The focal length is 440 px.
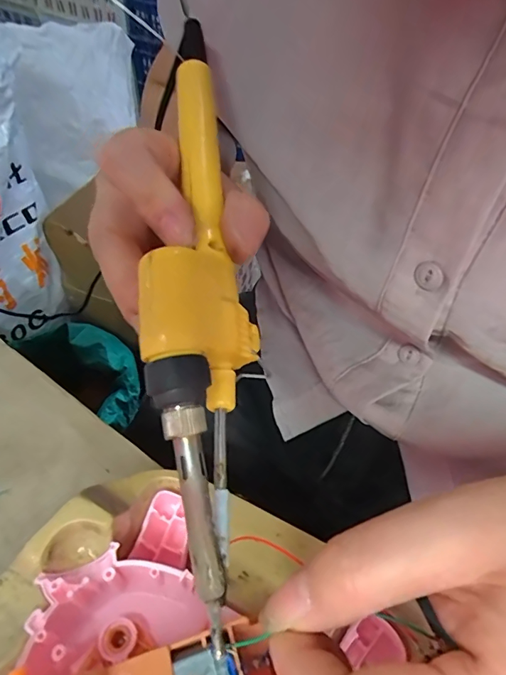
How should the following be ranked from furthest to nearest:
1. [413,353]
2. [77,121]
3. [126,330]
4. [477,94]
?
[77,121], [126,330], [413,353], [477,94]

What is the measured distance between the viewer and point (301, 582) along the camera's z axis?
4.64 inches

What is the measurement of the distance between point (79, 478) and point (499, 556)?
0.668 ft

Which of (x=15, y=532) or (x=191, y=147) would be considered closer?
(x=191, y=147)

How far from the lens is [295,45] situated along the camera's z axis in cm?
20.5

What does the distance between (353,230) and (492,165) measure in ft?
0.19

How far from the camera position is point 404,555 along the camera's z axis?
4.24 inches

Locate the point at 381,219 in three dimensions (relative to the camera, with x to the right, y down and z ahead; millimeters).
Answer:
(52, -48, 177)

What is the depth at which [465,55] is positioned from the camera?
0.495 feet

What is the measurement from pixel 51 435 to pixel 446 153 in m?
0.24

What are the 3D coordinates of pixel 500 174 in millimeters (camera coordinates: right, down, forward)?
(81, -53, 143)

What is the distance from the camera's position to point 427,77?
0.517 ft

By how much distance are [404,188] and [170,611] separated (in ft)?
0.61

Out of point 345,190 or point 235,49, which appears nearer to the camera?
point 345,190

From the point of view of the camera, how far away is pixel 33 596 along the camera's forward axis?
0.15m

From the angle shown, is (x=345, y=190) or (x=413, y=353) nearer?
(x=345, y=190)

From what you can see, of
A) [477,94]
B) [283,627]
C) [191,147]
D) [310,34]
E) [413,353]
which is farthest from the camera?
[413,353]

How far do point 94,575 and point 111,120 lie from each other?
1.01m

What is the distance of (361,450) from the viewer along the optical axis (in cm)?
25.8

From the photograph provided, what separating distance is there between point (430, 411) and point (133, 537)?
153 millimetres

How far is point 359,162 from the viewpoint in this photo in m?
0.18

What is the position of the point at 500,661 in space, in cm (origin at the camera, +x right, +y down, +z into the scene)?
(4.9, 6.4, 8.6)

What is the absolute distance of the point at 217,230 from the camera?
0.535 ft
